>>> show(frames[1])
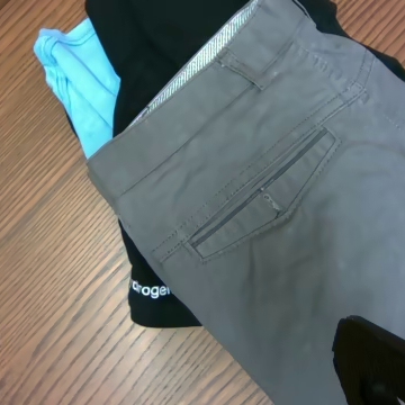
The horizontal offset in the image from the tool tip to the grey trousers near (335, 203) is five inches right.
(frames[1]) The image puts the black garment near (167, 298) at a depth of eleven inches.
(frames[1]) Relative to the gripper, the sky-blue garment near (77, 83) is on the left.
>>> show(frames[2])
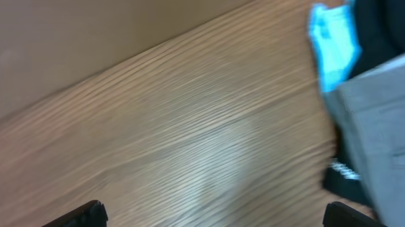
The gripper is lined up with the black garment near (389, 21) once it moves ten inches right and three inches up.
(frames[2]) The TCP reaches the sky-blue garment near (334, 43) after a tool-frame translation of seven inches right, two inches up and eleven inches forward.
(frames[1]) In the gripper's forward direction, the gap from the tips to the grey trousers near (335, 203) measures six inches.
